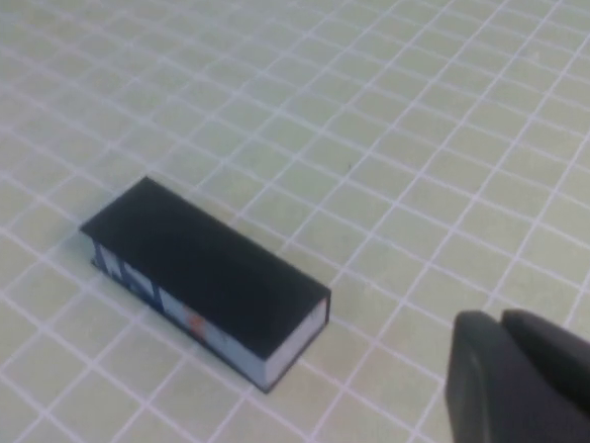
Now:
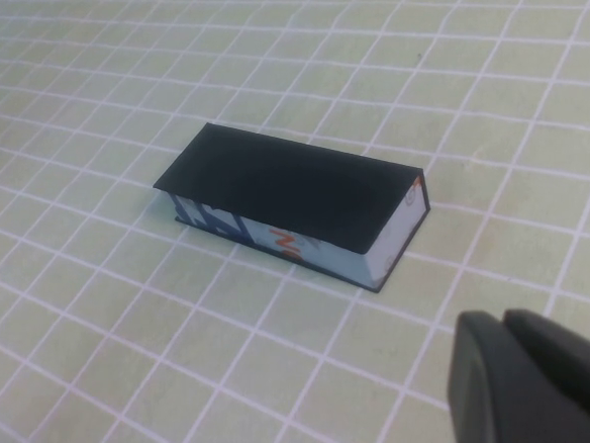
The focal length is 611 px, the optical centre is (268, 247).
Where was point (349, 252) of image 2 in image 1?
[252, 354]
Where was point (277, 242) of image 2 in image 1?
[187, 319]
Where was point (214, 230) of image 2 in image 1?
[128, 285]
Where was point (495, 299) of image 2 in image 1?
[365, 428]
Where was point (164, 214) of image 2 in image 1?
[80, 252]
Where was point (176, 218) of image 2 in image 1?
[91, 261]
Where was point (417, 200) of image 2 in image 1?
[320, 314]
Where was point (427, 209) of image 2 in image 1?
[326, 321]
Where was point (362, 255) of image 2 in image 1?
[263, 362]
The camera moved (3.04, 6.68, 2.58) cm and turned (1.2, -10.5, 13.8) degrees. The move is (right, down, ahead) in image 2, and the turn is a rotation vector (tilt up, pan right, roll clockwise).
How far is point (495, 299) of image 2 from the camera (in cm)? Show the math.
In image 1: (365, 428)
Lens distortion: small
With the camera's turn undone = (365, 428) rotated by (-1.2, 10.5, -13.8) degrees = (530, 408)
Disparity in y = 408 - 299 = 109 px
Pixels from centre = 408 - 247 = 161 px
Depth = (focal length * move down - pixels from centre * move ahead) / disparity = (611 * 6.68 - 161 * 2.58) / 109 = (4081.48 - 415.38) / 109 = 3666.1 / 109 = 33.6 cm
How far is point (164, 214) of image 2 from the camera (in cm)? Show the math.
In image 1: (80, 252)
Lens distortion: small
With the camera's turn undone = (80, 252) rotated by (-1.2, 10.5, -13.8) degrees = (204, 294)
Disparity in y = 294 - 214 = 80 px
Pixels from centre = 294 - 247 = 47 px
Depth = (focal length * move down - pixels from centre * move ahead) / disparity = (611 * 6.68 - 47 * 2.58) / 80 = (4081.48 - 121.26) / 80 = 3960.22 / 80 = 49.5 cm
